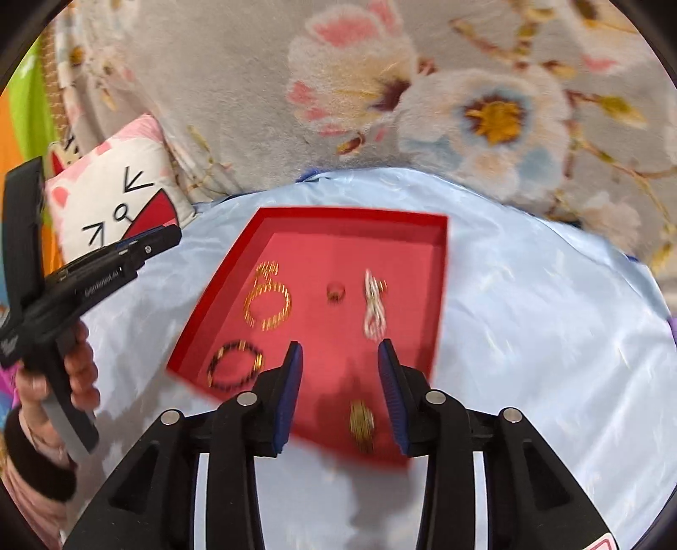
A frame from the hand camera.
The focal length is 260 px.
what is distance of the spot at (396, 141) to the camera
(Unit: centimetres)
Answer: Its depth is about 29.6 centimetres.
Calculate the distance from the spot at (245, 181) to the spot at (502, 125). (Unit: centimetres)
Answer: Close to 43.7 centimetres.
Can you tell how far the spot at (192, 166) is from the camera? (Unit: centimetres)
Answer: Somewhere near 47.1 centimetres.
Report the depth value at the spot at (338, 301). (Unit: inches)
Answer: Its depth is about 11.0 inches.
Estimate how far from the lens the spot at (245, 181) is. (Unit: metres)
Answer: Estimated at 0.454 metres.
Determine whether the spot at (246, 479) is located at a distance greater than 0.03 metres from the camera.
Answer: yes
